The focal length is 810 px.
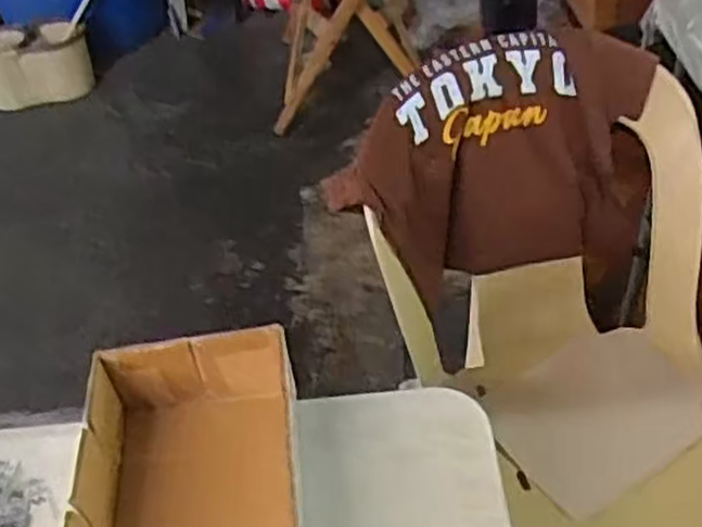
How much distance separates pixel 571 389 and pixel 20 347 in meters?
1.322

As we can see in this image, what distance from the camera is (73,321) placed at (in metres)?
1.912

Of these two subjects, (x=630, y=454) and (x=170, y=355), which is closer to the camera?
(x=170, y=355)

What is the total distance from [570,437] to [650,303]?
0.776 feet

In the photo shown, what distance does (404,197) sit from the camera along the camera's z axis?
997 mm

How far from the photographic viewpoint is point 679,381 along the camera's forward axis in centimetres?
109.2

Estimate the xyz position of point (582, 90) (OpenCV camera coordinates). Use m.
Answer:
(0.294, -0.219, 1.032)

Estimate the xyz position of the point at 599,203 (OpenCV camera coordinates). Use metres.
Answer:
(0.345, -0.083, 1.126)

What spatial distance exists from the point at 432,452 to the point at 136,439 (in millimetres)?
249

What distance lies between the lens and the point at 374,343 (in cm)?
185.0

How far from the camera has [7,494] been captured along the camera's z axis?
66.4cm

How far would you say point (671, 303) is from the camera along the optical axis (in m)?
1.121

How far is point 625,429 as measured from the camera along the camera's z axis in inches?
41.01

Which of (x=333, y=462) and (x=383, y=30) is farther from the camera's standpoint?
(x=383, y=30)

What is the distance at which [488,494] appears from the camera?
24.32 inches

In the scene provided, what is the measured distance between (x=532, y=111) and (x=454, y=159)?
4.53 inches

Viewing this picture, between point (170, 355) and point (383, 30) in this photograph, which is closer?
point (170, 355)

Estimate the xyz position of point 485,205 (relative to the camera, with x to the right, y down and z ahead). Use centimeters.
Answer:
(18.5, -7.9, 111.5)

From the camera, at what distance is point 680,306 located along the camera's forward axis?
43.56 inches

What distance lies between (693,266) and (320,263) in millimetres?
1127

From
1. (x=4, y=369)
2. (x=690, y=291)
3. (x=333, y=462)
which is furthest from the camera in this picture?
(x=4, y=369)

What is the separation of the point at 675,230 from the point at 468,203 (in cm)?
28.4

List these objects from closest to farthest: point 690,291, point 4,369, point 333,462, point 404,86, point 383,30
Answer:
point 333,462
point 404,86
point 690,291
point 4,369
point 383,30
